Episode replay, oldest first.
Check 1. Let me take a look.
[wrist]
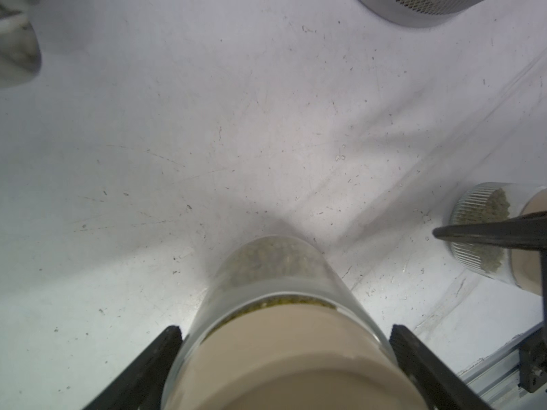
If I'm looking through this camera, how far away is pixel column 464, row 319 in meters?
0.236 m.
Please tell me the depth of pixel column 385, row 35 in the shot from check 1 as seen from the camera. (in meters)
0.168 m.
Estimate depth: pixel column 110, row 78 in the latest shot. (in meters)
0.127 m.
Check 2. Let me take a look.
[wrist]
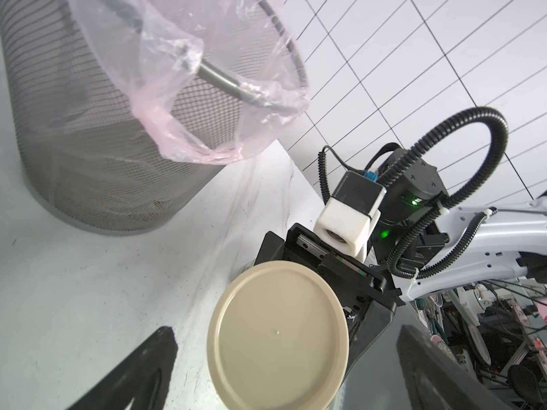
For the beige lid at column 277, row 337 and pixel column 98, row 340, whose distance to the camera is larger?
Pixel column 98, row 340.
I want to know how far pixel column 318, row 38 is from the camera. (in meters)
0.604 m.
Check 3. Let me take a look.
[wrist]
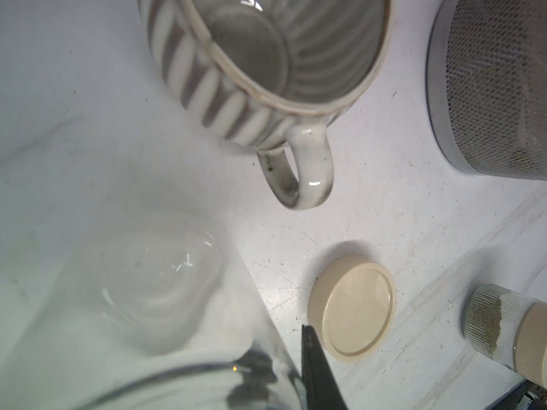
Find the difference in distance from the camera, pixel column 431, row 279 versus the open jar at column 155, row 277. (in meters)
0.120 m.
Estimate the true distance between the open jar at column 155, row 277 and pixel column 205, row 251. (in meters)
0.028 m.
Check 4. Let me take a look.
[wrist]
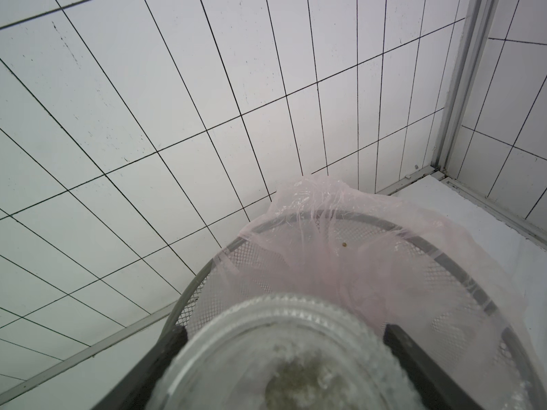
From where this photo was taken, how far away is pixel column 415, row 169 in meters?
0.590 m.
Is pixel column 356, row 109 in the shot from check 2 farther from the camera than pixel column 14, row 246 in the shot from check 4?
Yep.
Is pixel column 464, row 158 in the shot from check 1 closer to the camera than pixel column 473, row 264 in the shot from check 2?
Yep.
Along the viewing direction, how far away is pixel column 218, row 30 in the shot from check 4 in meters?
0.293 m.
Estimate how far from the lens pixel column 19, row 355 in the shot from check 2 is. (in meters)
0.214 m.
